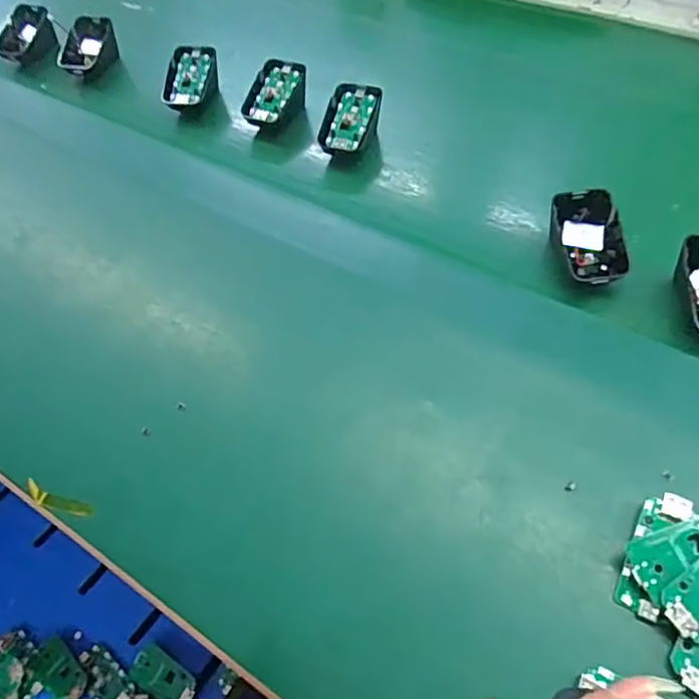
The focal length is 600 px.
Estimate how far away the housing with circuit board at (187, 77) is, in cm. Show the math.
Edge pixels: (190, 46), (190, 116)
Actual size ≈ 6.9 cm
Apparent size = 116 − 46 = 70 px
Distance = focal length × actual size ÷ apparent size = 600 × 6.9 ÷ 70 = 59.1 cm
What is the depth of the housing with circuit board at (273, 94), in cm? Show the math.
Edge pixels: (274, 59), (274, 130)
Actual size ≈ 6.7 cm
Apparent size = 130 − 59 = 71 px
Distance = focal length × actual size ÷ apparent size = 600 × 6.7 ÷ 71 = 56.6 cm
